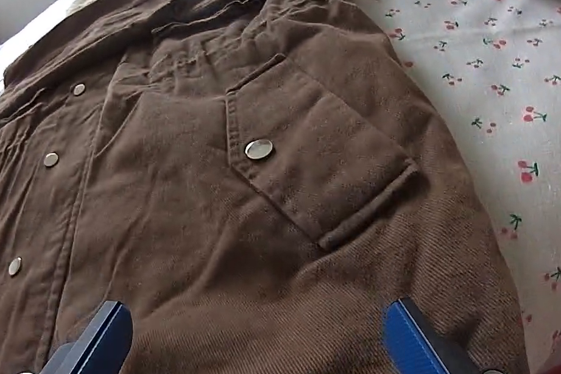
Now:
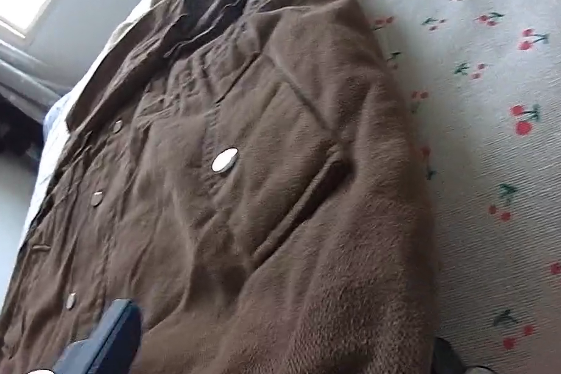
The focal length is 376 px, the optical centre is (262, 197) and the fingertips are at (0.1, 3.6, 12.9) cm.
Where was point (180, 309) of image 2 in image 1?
[198, 289]
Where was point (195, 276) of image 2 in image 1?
[230, 255]
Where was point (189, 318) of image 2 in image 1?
[218, 298]
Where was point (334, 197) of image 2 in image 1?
[411, 201]
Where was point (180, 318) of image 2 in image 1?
[202, 297]
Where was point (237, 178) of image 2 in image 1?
[291, 167]
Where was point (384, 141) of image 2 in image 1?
[452, 163]
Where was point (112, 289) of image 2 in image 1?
[81, 259]
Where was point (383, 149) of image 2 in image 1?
[454, 170]
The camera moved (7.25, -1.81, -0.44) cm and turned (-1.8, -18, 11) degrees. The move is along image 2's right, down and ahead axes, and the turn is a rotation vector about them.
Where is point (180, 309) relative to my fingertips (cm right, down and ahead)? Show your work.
Same point in image 1: (198, 289)
Lens distortion: small
With the camera's turn undone = (198, 289) rotated by (1.8, 18, -11) degrees = (334, 276)
Disparity in x = 334 − 180 = 154 px
Pixels from centre = 334 − 262 = 72 px
Depth = (focal length × move right − pixels from centre × move ahead) / disparity = (376 × 7.25 − 72 × (-0.44)) / 154 = (2726 − (-31.68)) / 154 = 2757.68 / 154 = 17.9 cm
Right of the camera ≈ -4.1 cm
Down from the camera ≈ 5.6 cm
From the fingertips = (right, down, depth) − fingertips = (-4.1, 5.6, 17.9) − (0.1, 3.6, 12.9) = (-4.2, 2.0, 5.0) cm
Would the fingertips close on that exact spot? no
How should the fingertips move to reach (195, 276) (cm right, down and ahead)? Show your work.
Same point in image 1: (230, 255)
Lens distortion: small
With the camera's turn undone = (230, 255) rotated by (1.8, 18, -11) degrees = (360, 238)
Disparity in x = 360 − 195 = 165 px
Pixels from centre = 360 − 262 = 98 px
Depth = (focal length × move right − pixels from centre × move ahead) / disparity = (376 × 7.25 − 98 × (-0.44)) / 165 = (2726 − (-43.12)) / 165 = 2769.12 / 165 = 16.8 cm
Right of the camera = (x − centre x) × depth / focal length = (195 − 262) × 16.8 / 376 = -3.0 cm
Down from the camera = (y − centre y) × depth / focal length = (276 − 197) × 16.8 / 376 = 3.5 cm
From the fingertips = (right, down, depth) − fingertips = (-3.0, 3.5, 16.8) − (0.1, 3.6, 12.9) = (-3.1, -0.1, 3.9) cm
Would the fingertips close on that exact spot? no
